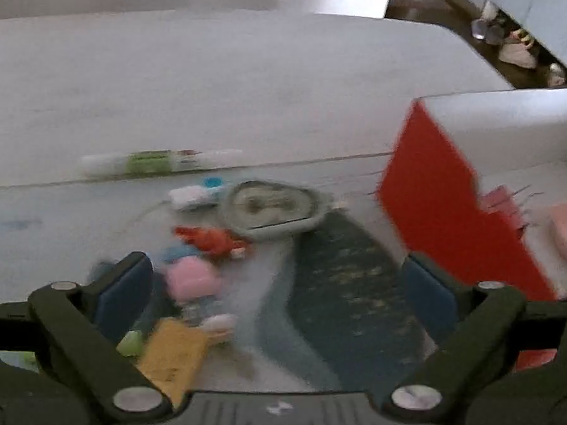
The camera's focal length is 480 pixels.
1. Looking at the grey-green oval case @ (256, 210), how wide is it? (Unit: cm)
4 centimeters.
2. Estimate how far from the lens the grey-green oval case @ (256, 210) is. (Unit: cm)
35 centimeters.
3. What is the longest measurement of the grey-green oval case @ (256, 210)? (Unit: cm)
8 centimeters.
